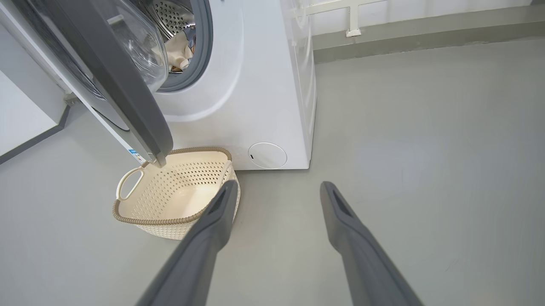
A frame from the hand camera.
Tell me how far into the scene the washing machine @ 264,85 sits, measured from the camera.
1. 27.0 centimetres
2. 39.9 centimetres
Answer: 2
What is the distance between point 52,204 and the washing machine @ 264,85, measured point to point?
1. 95.2 centimetres
2. 63.1 centimetres
Answer: 1
Could you figure out which of point 52,204 and the drum @ 170,15 is farther away?
1. point 52,204
2. the drum @ 170,15
Answer: 1
Depth reading at the floor @ 425,148?
1. 52.8 centimetres
2. 106.8 centimetres
Answer: 1
Guess how far point 374,40 is from the lens.
1. 91.8 centimetres
2. 189.8 centimetres
3. 392.2 centimetres
4. 44.4 centimetres
Answer: 1
Point 293,127: more than 84 centimetres from the lens or not?
1. Yes
2. No
Answer: 2
